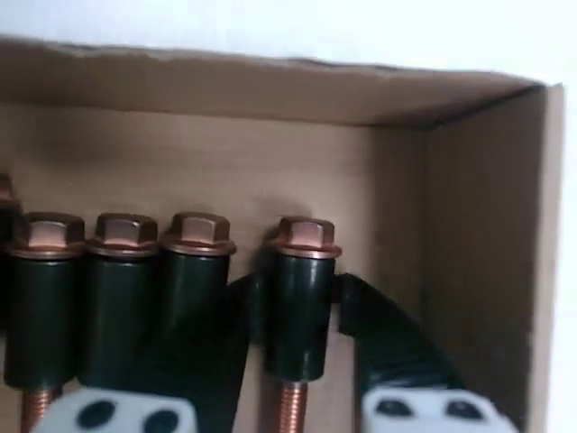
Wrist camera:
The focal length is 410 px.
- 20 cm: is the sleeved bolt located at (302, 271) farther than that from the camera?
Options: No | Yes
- No
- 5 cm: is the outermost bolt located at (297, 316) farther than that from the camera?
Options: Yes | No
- Yes
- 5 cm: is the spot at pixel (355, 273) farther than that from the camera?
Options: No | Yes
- Yes
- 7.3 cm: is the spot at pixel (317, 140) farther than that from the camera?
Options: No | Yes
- Yes
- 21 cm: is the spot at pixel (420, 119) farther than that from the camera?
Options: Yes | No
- No
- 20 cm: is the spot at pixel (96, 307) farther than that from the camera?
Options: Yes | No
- No
